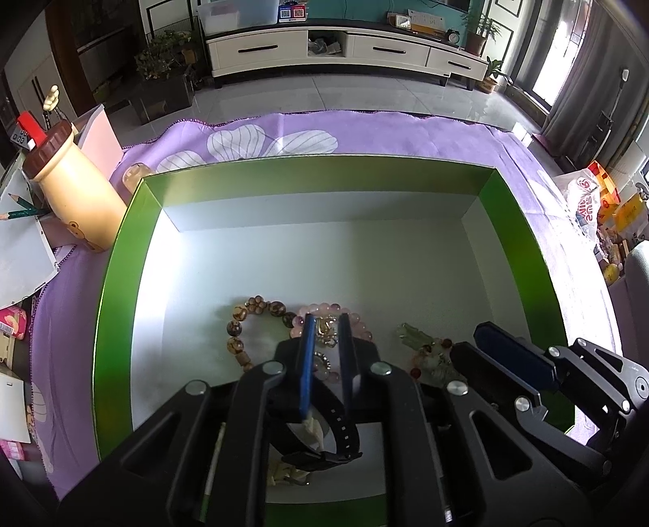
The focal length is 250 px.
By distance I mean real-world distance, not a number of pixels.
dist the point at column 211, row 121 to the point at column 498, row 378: 1374 mm
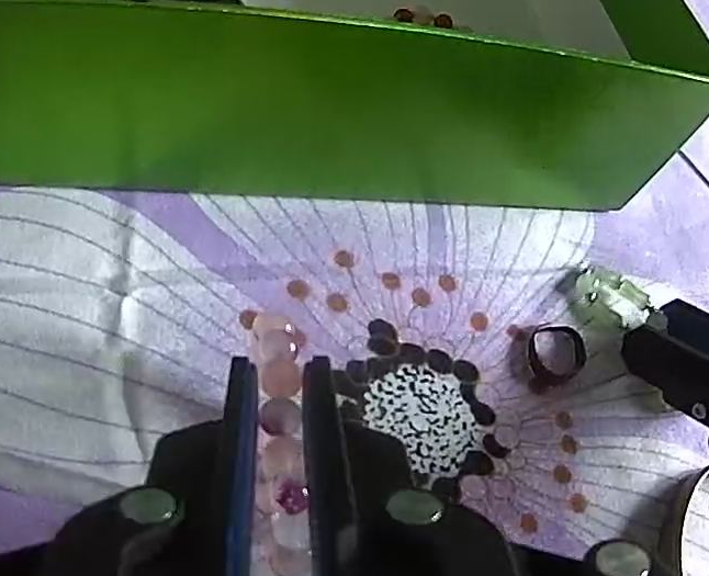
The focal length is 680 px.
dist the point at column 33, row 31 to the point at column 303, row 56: 62 mm
